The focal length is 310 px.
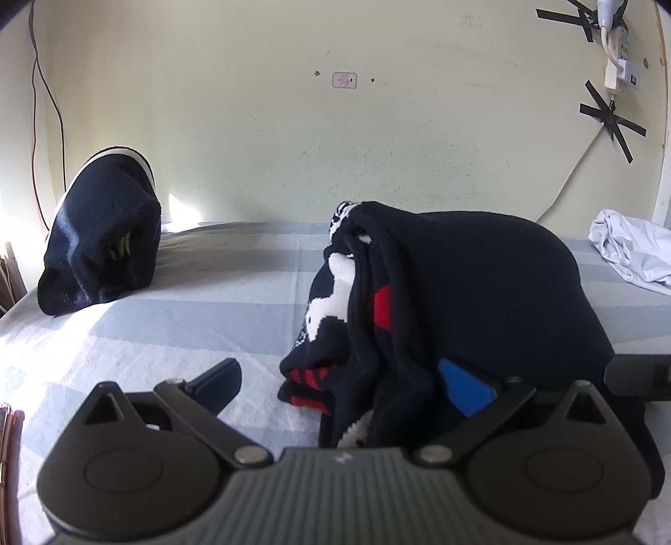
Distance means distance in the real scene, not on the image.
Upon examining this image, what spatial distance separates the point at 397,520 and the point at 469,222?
0.549 ft

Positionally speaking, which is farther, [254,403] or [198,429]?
[254,403]

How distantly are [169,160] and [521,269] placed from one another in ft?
1.603

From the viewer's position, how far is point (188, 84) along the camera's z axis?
0.347 meters

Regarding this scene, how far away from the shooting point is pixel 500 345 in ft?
0.439

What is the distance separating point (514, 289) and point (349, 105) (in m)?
0.359

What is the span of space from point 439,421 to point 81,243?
13.08 inches

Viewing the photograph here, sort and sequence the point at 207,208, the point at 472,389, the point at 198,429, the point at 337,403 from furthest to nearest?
the point at 207,208 → the point at 337,403 → the point at 472,389 → the point at 198,429

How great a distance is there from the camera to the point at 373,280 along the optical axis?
0.152 meters

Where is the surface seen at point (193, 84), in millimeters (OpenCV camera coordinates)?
(-218, -298, 347)

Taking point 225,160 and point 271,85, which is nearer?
point 271,85

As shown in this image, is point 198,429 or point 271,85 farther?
point 271,85

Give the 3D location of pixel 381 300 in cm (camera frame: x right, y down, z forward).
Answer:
(1.8, 0.6, 14.6)

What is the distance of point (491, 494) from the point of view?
4.5cm

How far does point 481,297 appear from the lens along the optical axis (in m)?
0.145

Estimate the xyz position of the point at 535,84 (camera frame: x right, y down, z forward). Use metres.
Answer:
(0.312, -0.326, 0.349)

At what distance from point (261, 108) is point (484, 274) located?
386 millimetres

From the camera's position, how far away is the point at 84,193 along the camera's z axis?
0.240 m

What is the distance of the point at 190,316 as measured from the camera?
0.240 metres

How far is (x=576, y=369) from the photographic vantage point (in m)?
0.123

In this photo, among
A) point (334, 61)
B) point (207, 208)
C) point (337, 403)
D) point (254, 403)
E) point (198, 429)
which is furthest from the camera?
point (207, 208)

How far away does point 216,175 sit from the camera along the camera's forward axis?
0.428 m
